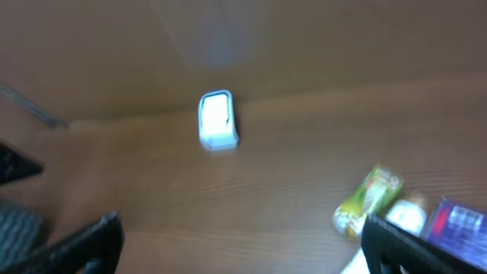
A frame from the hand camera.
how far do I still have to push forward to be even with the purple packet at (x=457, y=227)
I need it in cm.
roughly 20.0 cm
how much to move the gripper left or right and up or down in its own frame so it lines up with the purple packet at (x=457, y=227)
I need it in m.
0.315 m to the right, then 0.200 m down
